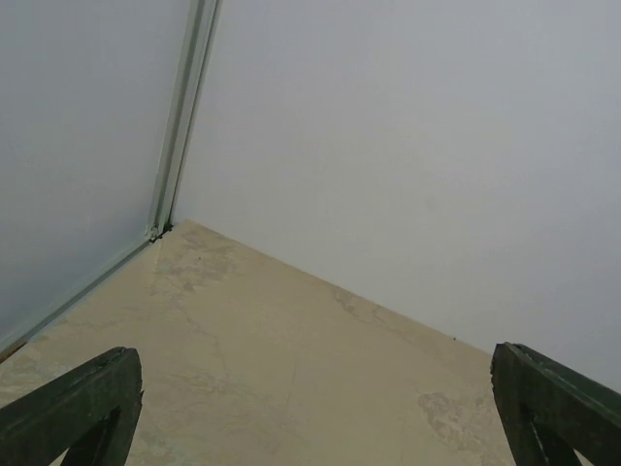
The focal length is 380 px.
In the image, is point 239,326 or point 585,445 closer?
point 585,445

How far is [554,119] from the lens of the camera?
492mm

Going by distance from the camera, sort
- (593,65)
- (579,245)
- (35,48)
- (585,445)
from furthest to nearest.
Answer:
(579,245) → (593,65) → (35,48) → (585,445)

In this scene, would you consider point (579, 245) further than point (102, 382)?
Yes

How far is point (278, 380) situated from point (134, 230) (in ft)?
1.122

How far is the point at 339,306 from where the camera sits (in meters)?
0.624

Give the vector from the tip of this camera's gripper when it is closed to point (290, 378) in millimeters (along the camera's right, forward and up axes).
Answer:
(-28, 372, -144)

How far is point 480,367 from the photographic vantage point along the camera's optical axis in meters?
0.623

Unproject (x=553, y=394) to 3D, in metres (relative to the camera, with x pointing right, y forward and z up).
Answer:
(0.046, 0.071, -0.030)

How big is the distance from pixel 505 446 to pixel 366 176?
0.418 meters

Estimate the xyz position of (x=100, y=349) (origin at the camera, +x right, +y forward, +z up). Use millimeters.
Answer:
(-229, 407, -125)

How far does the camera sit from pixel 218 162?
61.4 cm

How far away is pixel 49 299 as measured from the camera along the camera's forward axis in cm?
46.2

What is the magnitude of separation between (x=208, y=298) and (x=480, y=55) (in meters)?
0.482

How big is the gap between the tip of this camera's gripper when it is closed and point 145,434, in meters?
0.339

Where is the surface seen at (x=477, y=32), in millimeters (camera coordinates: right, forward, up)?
(207, 469, 252)

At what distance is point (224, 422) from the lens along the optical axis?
15.34 inches

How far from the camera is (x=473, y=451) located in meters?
0.474

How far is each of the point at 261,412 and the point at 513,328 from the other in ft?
1.491

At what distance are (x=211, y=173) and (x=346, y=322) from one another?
0.327 metres

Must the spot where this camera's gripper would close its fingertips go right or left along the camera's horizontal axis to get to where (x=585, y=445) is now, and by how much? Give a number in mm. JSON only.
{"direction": "right", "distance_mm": 45}

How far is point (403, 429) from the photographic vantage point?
1.522 feet

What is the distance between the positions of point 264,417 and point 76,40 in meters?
0.418

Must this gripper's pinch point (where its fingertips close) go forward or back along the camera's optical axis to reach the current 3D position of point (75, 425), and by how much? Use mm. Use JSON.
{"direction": "back", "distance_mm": 24}

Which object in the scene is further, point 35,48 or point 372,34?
point 372,34

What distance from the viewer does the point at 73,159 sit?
407mm

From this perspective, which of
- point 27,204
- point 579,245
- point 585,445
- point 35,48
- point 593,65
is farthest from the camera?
point 579,245
